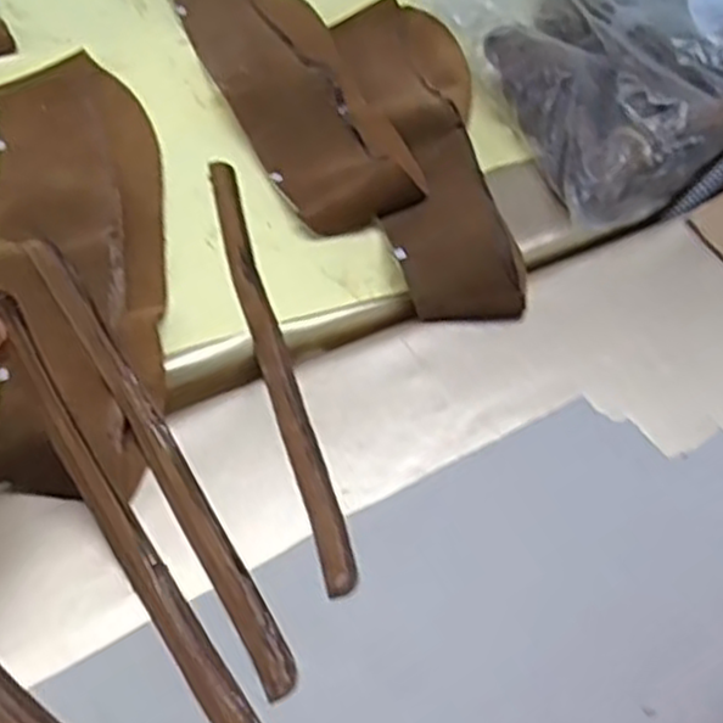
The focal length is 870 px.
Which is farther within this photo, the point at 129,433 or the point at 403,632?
the point at 129,433

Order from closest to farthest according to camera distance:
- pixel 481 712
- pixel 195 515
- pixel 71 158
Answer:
pixel 481 712
pixel 195 515
pixel 71 158

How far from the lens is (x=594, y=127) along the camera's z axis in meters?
0.602

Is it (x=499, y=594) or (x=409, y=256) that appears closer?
(x=499, y=594)

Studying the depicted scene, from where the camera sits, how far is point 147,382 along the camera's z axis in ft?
1.650

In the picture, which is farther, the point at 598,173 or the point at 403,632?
the point at 598,173

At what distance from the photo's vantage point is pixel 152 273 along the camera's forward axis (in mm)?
552

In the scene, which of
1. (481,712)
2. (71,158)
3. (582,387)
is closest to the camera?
(481,712)

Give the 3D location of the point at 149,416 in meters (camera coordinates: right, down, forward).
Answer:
(-0.118, 0.030, 0.492)

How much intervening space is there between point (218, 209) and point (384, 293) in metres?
0.131

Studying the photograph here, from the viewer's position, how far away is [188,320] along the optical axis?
537 millimetres

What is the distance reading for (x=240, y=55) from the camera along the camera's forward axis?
2.245 feet

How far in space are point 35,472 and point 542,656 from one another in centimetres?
27.8

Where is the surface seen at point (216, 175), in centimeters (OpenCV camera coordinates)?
(-10.2, -13.1, 61.3)

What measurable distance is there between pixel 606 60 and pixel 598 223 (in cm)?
14.5

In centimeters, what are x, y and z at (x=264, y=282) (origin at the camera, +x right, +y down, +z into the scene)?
(-6.1, -5.0, 55.6)

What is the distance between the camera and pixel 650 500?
49.3 cm

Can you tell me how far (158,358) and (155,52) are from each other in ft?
0.990

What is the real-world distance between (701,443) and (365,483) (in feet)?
0.659

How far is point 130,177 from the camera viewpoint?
1.967 feet

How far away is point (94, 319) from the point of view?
1.690 ft

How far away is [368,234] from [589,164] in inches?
6.26

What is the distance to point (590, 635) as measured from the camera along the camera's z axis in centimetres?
44.5
